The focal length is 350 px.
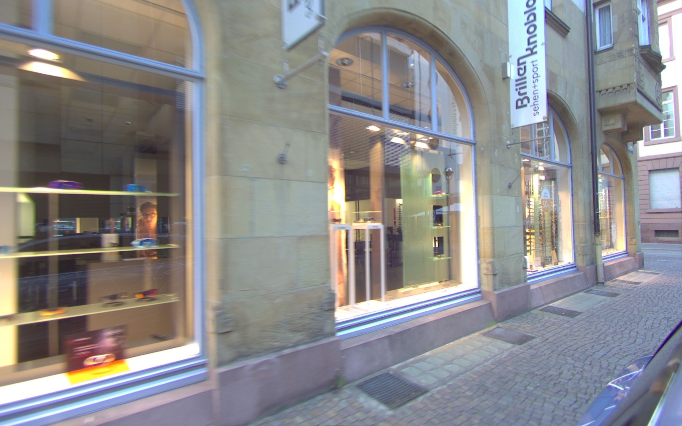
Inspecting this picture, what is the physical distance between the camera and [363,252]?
10.6 meters

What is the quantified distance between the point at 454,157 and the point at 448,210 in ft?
2.52

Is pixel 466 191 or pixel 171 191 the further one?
pixel 466 191

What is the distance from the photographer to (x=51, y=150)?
30.2ft

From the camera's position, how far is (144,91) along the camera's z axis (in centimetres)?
263

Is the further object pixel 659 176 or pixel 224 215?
pixel 659 176

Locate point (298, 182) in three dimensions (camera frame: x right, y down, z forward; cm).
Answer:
(-32, -21, 298)

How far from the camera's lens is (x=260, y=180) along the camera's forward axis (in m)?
2.77

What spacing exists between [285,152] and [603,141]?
9336 mm

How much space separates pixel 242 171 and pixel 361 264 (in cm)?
813

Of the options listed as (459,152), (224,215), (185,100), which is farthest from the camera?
(459,152)

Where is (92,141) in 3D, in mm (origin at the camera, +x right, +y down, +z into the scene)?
(-5773, -1535, 8342)

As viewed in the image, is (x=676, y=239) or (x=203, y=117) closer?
(x=203, y=117)

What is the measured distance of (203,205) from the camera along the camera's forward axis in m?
2.65

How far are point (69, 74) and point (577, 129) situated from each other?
854cm

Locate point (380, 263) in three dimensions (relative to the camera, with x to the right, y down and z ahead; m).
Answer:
(1.57, 1.86, 12.54)

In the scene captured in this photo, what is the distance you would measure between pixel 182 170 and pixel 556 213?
7646 mm

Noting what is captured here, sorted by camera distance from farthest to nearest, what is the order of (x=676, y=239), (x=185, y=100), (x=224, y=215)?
1. (x=676, y=239)
2. (x=185, y=100)
3. (x=224, y=215)

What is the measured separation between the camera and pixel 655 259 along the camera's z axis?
39.4 ft

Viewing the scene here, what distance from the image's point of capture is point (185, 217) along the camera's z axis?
2.78 m

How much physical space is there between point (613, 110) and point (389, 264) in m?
7.45

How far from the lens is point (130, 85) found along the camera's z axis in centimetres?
261

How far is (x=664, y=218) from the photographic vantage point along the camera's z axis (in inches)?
779
